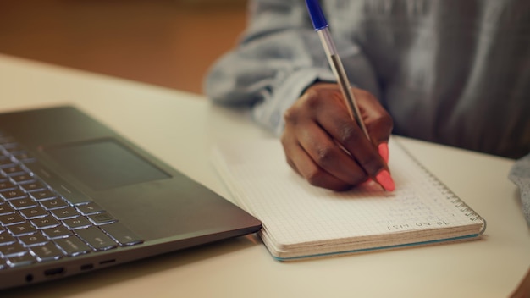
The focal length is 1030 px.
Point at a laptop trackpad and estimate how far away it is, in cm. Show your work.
Position in the image: (104, 164)
Opposite edges: (46, 152), (169, 176)
Size in pixels = √((169 - 46)² + (176 - 152)²) = 125 px
True size ≈ 8.9 cm
Depth = focal length · true size / size in pixels = 1030 · 8.9 / 125 = 73.3 cm
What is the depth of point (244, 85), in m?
0.927
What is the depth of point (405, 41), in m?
0.941
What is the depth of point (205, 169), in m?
0.761
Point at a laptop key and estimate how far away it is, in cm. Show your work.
Position in the image: (122, 234)
Opposite edges: (102, 226), (141, 242)
Size in pixels = √((141 - 102)² + (242 - 226)²) = 42 px
True size ≈ 2.5 cm
Depth = focal length · true size / size in pixels = 1030 · 2.5 / 42 = 61.3 cm
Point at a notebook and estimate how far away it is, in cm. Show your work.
Position in the image: (341, 212)
Opposite edges: (219, 174), (483, 228)
Size in pixels = √((483 - 219)² + (228 - 174)²) = 269 px
True size ≈ 17.3 cm
Depth = focal length · true size / size in pixels = 1030 · 17.3 / 269 = 66.2 cm
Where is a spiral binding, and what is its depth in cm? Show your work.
Position in the image: (447, 192)
Opposite edges: (394, 140), (485, 229)
Size in pixels = √((485 - 394)² + (229 - 140)²) = 127 px
True size ≈ 8.3 cm
Depth = focal length · true size / size in pixels = 1030 · 8.3 / 127 = 67.3 cm
